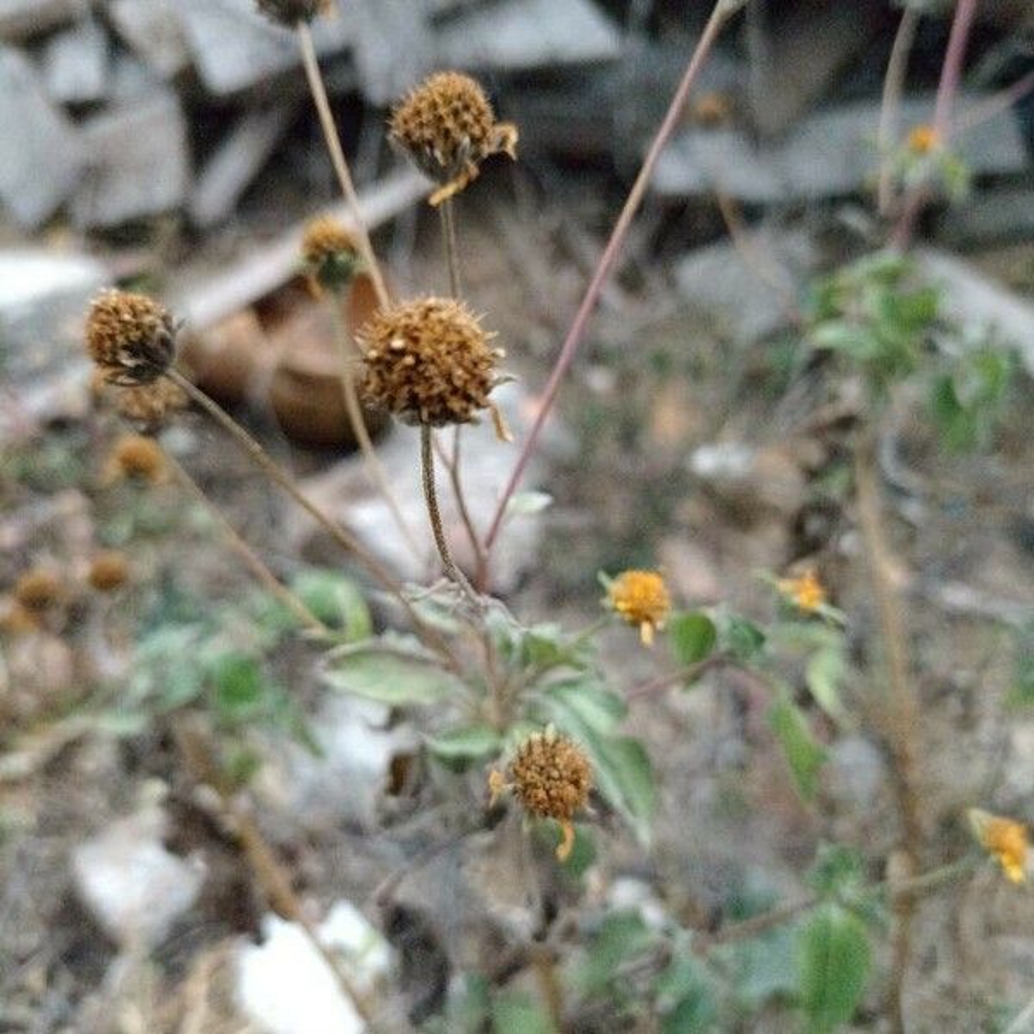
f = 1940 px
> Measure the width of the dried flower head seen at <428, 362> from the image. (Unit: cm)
Around 1.7 centimeters, I'd say.
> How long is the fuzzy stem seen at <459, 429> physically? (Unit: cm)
I'd put the fuzzy stem seen at <459, 429> at 4.7 centimeters.
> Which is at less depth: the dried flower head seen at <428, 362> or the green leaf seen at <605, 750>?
The dried flower head is nearer.
